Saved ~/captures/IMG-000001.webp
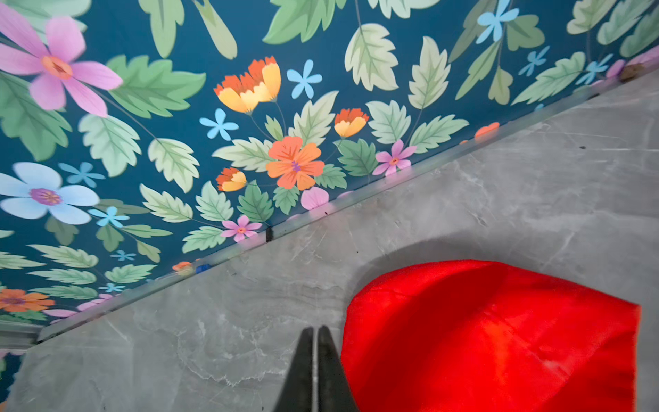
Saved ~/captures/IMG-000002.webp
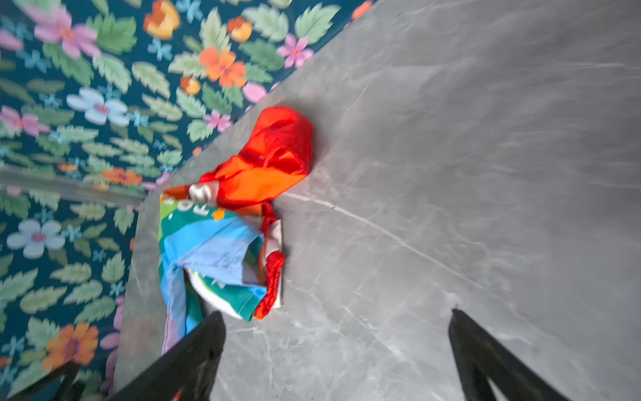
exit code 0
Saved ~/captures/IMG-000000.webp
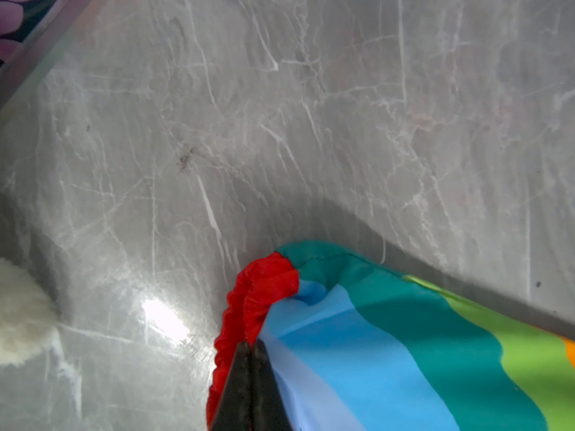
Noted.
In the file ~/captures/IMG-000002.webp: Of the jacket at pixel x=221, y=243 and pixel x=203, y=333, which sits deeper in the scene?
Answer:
The jacket at pixel x=221, y=243.
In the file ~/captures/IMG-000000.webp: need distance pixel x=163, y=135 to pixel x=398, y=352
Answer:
About 0.161 m.
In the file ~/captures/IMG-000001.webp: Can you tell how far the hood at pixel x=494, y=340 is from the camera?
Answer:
About 0.157 m.
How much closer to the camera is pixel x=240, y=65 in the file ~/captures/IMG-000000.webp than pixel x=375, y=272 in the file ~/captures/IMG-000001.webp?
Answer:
0.147 m.
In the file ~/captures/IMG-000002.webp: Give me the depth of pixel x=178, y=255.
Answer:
About 0.357 m.
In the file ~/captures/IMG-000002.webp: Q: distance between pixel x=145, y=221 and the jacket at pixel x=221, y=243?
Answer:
About 0.532 m.
